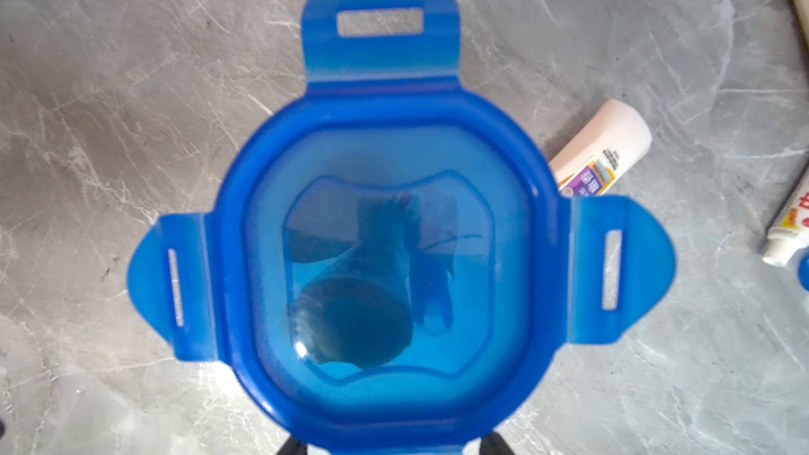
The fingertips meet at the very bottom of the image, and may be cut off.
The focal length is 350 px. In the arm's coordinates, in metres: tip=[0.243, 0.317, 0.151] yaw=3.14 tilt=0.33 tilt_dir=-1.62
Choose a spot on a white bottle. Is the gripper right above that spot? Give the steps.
White bottle: at (611, 143)
Where the gripper would land: (396, 451)
Gap right in the image ≈ 0.124 m
Gap up in the image ≈ 0.096 m
Image right, in the arm's axes = (cos(yaw), sin(yaw)) = (cos(3.14), sin(3.14)) = (-1.000, 0.002)
Image up, in the arm's axes = (-sin(yaw), cos(yaw)) = (-0.002, -1.000)
Move = gap right · image right + gap up · image up = 0.124 · (-1.000, 0.002) + 0.096 · (-0.002, -1.000) = (-0.124, -0.096) m
Goal = tip + move = (0.243, 0.317) + (-0.124, -0.096) = (0.119, 0.221) m
Distance to move = √((-0.124)² + (-0.096)²) = 0.157 m
Lined up (within 0.02 m)? 0.157 ≥ 0.02, so no
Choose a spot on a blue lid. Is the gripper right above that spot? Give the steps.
Blue lid: at (386, 273)
Where the gripper would land: (396, 451)
Gap right in the image ≈ -0.003 m
Gap up in the image ≈ 0.048 m
Image right, in the arm's axes = (cos(yaw), sin(yaw)) = (cos(3.14), sin(3.14)) = (-1.000, 0.002)
Image up, in the arm's axes = (-sin(yaw), cos(yaw)) = (-0.002, -1.000)
Move = gap right · image right + gap up · image up = -0.003 · (-1.000, 0.002) + 0.048 · (-0.002, -1.000) = (0.003, -0.048) m
Goal = tip + move = (0.243, 0.317) + (0.003, -0.048) = (0.246, 0.269) m
Distance to move = √(0.003² + (-0.048)²) = 0.048 m
Lined up (within 0.02 m)? 0.048 ≥ 0.02, so no
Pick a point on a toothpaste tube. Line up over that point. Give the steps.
Toothpaste tube: at (799, 238)
Where the gripper would land: (396, 451)
Gap right in the image ≈ 0.257 m
Gap up in the image ≈ 0.044 m
Image right, in the arm's axes = (cos(yaw), sin(yaw)) = (cos(3.14), sin(3.14)) = (-1.000, 0.002)
Image up, in the arm's axes = (-sin(yaw), cos(yaw)) = (-0.002, -1.000)
Move = gap right · image right + gap up · image up = 0.257 · (-1.000, 0.002) + 0.044 · (-0.002, -1.000) = (-0.257, -0.043) m
Goal = tip + move = (0.243, 0.317) + (-0.257, -0.043) = (-0.014, 0.274) m
Distance to move = √((-0.257)² + (-0.043)²) = 0.261 m
Lined up already (within 0.02 m)? 0.261 ≥ 0.02, so no
